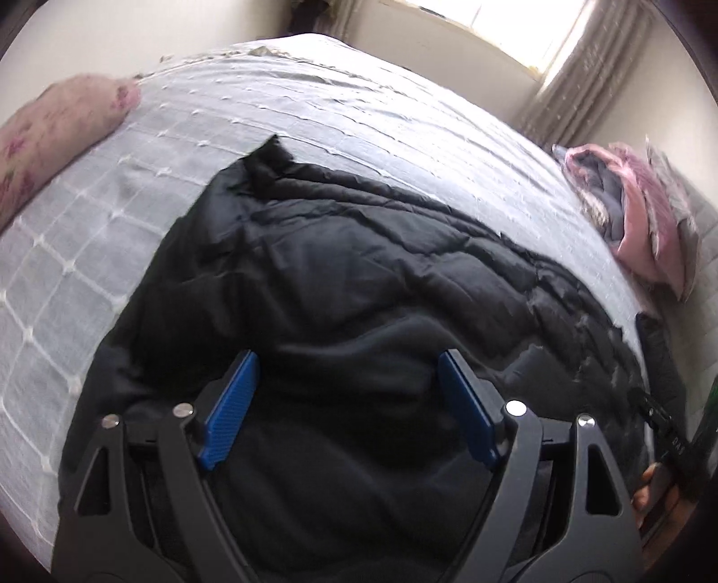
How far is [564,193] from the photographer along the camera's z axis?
0.671m

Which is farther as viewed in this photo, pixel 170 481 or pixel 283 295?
pixel 283 295

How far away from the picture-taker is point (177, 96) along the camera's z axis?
0.323 metres

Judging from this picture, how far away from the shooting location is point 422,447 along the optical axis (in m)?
0.121

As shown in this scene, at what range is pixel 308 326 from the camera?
135 mm

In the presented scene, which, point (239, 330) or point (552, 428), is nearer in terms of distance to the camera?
point (552, 428)

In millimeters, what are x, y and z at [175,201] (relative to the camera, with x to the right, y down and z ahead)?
(-156, -78, 209)

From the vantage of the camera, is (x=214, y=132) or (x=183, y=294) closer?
(x=183, y=294)

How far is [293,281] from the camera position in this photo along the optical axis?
14.1 cm

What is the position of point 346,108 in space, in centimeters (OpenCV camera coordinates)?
(-0.1, -33.2, 43.8)

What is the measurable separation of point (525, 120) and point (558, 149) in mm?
900

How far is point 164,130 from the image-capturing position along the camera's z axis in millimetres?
264

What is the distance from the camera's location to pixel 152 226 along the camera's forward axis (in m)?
0.189

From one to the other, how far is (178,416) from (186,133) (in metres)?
0.346

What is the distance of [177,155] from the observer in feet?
0.798

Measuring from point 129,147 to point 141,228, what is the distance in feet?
0.526

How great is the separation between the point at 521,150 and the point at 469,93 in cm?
133.7

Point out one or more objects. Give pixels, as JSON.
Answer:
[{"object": "bed", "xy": [112, 215]}, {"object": "floral pillow", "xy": [49, 148]}, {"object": "black quilted jacket", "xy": [340, 278]}]
